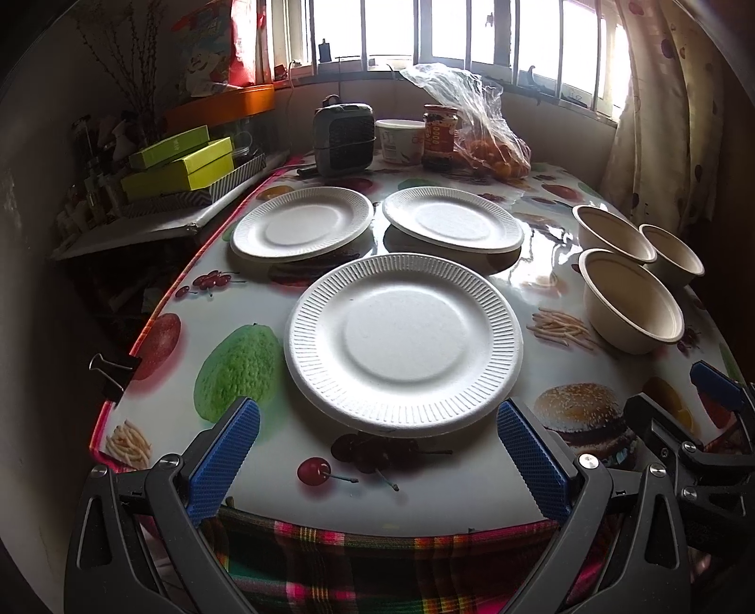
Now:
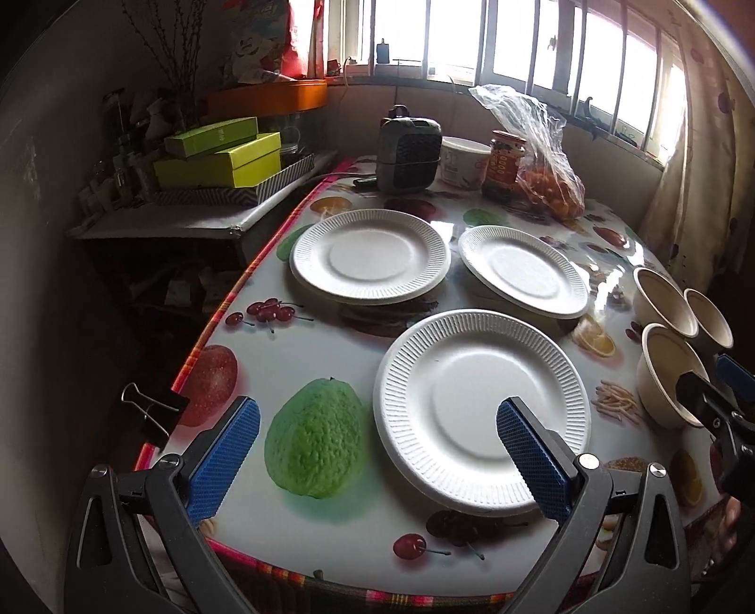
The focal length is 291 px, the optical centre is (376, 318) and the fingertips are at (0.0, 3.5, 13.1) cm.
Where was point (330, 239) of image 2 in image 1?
[267, 218]
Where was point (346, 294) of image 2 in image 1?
[274, 256]
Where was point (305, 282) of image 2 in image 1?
[241, 253]
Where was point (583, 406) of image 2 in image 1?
[512, 330]
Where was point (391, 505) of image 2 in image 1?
[297, 428]
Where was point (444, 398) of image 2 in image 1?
[356, 331]
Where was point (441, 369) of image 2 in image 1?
[354, 306]
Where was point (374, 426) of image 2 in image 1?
[284, 359]
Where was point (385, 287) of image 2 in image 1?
[310, 247]
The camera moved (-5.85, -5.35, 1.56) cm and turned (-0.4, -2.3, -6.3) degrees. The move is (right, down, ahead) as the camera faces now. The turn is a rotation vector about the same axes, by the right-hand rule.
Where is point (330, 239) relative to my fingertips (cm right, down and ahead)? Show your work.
Match in image 1: (267, 218)
Lens distortion: too large to triangulate
Depth ≈ 34.4 cm
Right of the camera ≈ -5.6 cm
Down from the camera ≈ -9.7 cm
Offset = (right, down, depth) - fingertips = (-5.6, -9.7, 34.4) - (0.0, 3.5, 13.1) = (-5.6, -13.2, 21.3) cm
Between the fingers? no
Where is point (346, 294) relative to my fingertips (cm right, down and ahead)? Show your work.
Match in image 1: (274, 256)
Lens distortion: too large to triangulate
Depth ≈ 26.2 cm
Right of the camera = (x - centre x) · depth / focal length = (346 - 376) · 26.2 / 291 = -2.7 cm
Down from the camera = (y - centre y) · depth / focal length = (294 - 318) · 26.2 / 291 = -2.2 cm
Offset = (right, down, depth) - fingertips = (-2.7, -2.2, 26.2) - (0.0, 3.5, 13.1) = (-2.7, -5.7, 13.1) cm
Between the fingers? no
